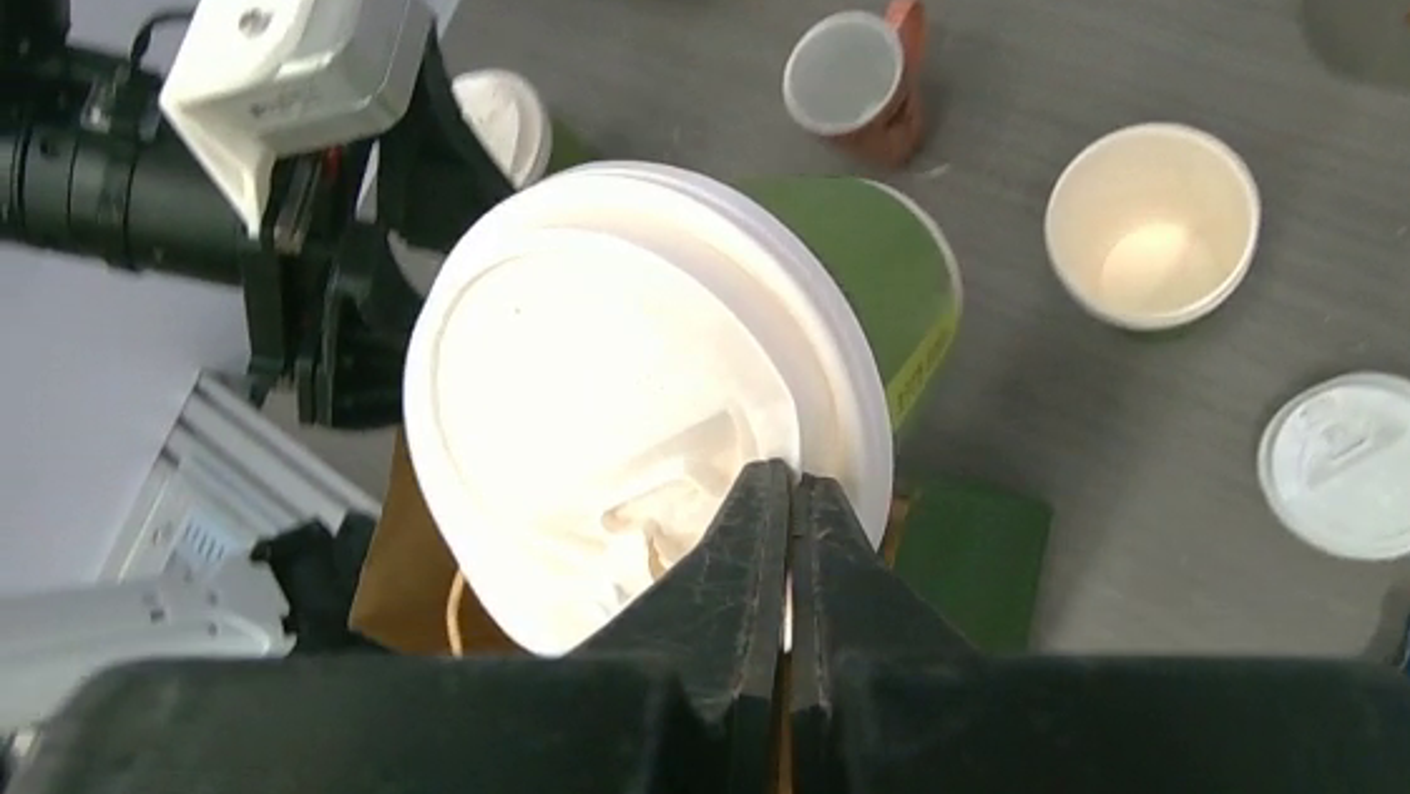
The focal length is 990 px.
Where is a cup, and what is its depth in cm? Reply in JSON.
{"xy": [850, 96], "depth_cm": 55.3}
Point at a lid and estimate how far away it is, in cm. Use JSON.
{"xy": [1366, 461], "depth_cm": 46.8}
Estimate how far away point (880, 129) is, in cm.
54.4
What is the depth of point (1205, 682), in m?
0.033
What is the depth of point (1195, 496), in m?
0.520
